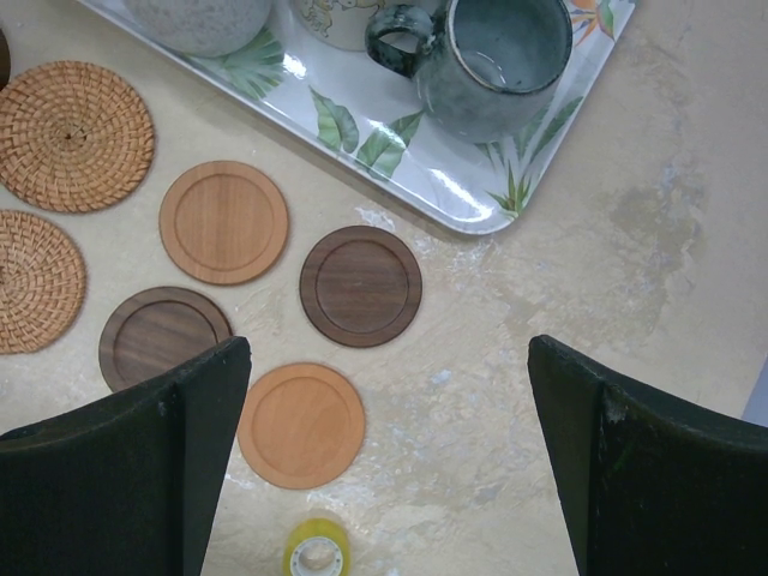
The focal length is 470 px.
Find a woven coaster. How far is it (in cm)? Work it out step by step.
Location: (76, 126)
Endpoints: (77, 63), (77, 211)
Size in pixels = 211 - 63 = 148 px
Physical size ≈ 10.6 cm
Depth = focal length · physical size / size in pixels = 470 · 10.6 / 148 = 33.7 cm
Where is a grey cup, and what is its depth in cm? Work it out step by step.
Location: (473, 48)
Endpoints: (395, 71), (563, 71)
Size in pixels = 563 - 395 = 168 px
Physical size ≈ 11.5 cm
Depth = focal length · physical size / size in pixels = 470 · 11.5 / 168 = 32.2 cm
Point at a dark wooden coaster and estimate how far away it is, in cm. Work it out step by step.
Location: (361, 276)
Endpoints: (300, 286), (421, 286)
Size in pixels = 421 - 300 = 121 px
Physical size ≈ 8.9 cm
Depth = focal length · physical size / size in pixels = 470 · 8.9 / 121 = 34.6 cm
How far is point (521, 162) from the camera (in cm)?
37.1
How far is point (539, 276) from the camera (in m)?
0.37
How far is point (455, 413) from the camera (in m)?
0.36
